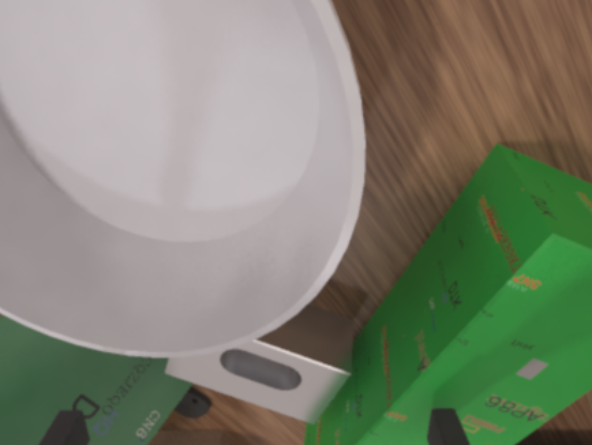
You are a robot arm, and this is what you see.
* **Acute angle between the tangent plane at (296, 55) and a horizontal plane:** 0 deg
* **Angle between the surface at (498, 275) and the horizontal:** 90 deg
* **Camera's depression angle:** 55 deg
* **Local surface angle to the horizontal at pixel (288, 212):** 65 deg
